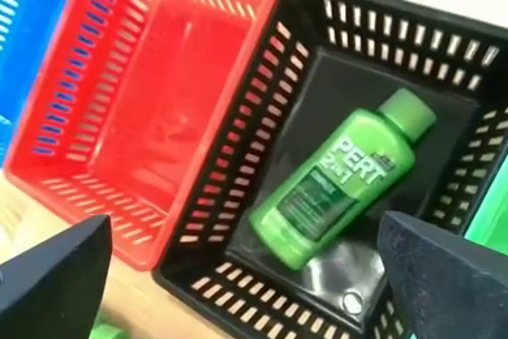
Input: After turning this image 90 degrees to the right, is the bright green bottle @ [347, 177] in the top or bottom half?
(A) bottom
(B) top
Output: (A) bottom
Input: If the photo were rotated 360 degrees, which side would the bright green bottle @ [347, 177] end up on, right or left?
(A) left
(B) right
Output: (B) right
